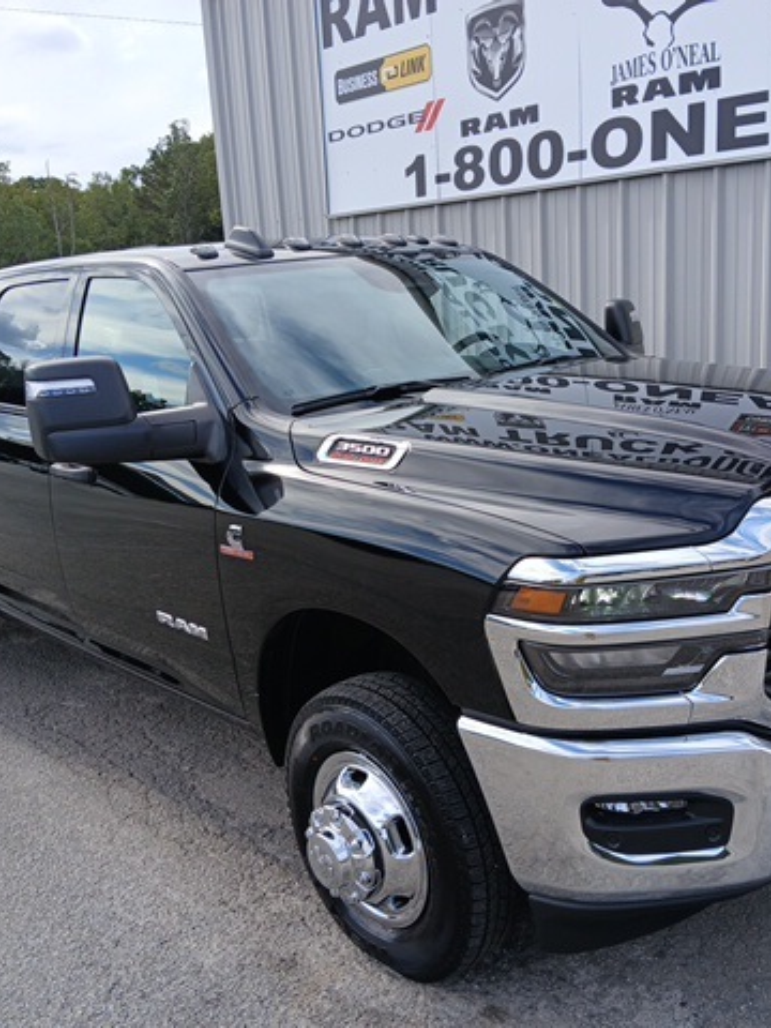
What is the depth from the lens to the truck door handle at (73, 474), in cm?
359.7
